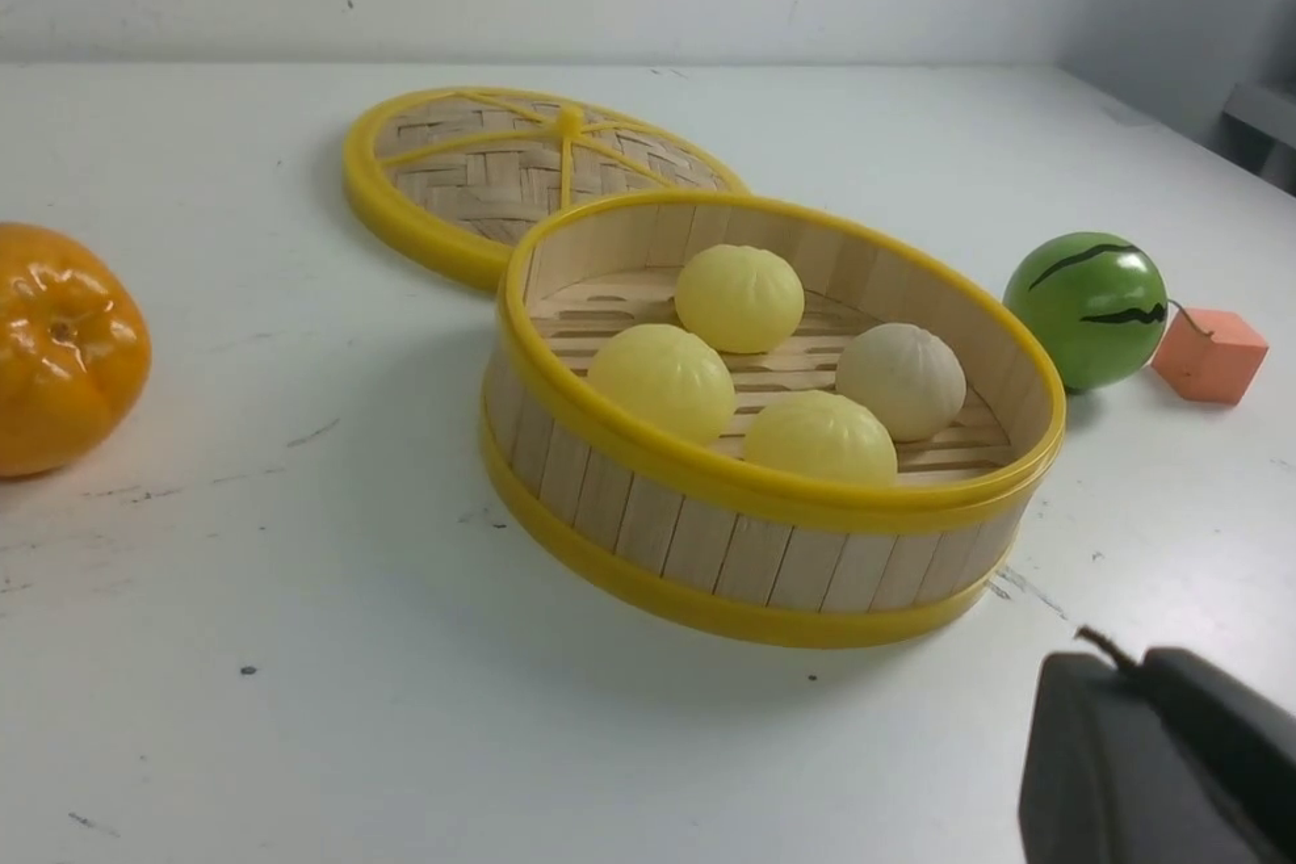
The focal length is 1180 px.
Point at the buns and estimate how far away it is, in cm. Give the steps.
Location: (738, 298)
Endpoints: (674, 299), (805, 299)
Apparent size = 805 − 674 = 131 px
True size ≈ 5.5 cm
Depth = focal length × true size / apparent size = 1180 × 5.5 / 131 = 49.5 cm
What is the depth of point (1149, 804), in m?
0.09
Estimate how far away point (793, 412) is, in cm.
40.0
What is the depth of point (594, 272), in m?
0.52
